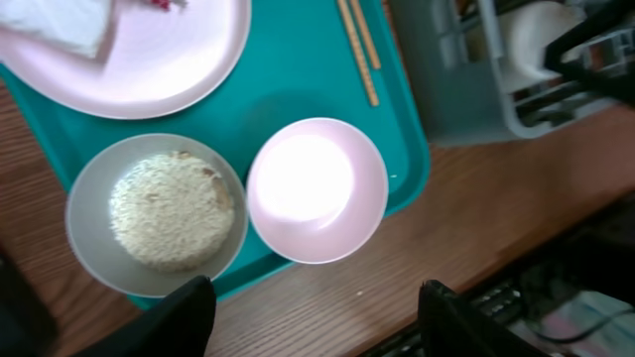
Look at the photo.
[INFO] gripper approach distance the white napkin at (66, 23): 175 millimetres.
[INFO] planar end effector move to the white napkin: 175 millimetres left and 72 millimetres up.
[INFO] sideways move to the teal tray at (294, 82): 23 millimetres left.
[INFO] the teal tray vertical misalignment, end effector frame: 21 millimetres up.
